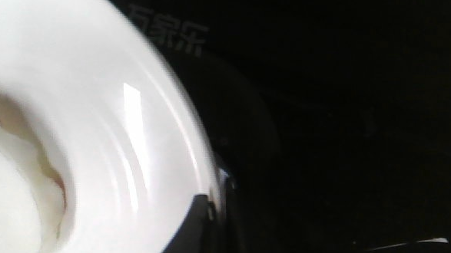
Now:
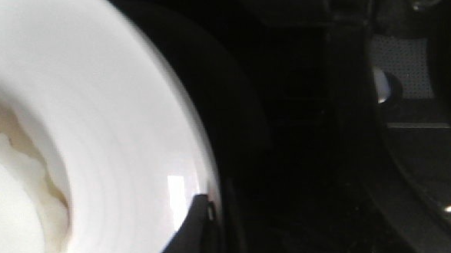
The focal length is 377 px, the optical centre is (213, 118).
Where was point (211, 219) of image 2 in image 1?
on the gripper
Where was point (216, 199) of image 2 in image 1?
moved
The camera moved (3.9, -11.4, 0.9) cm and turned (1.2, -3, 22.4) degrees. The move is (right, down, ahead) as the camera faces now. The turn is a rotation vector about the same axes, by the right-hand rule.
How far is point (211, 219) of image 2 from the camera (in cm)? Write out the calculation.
In image 1: it moves with the camera, so can't triangulate
Depth by eye ~ 9.5 cm
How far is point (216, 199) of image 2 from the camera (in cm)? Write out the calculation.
In image 1: it moved, so can't triangulate
Depth by eye ~ 10.6 cm
